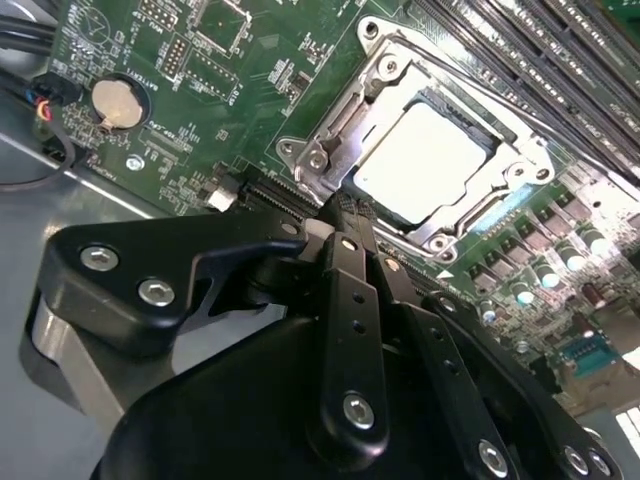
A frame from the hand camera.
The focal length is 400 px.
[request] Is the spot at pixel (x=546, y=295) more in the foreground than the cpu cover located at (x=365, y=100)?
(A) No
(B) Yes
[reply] (A)
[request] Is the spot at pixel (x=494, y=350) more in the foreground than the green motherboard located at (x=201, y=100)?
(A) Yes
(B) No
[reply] (A)
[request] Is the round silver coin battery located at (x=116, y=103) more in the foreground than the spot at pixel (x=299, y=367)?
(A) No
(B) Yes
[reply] (A)
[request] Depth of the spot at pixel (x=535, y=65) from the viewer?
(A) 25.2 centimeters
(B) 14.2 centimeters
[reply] (B)
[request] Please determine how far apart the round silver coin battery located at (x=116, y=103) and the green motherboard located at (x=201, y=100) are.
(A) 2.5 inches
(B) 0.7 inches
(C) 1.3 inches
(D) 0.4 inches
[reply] (C)
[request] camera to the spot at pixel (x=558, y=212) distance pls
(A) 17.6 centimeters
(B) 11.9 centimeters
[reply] (A)
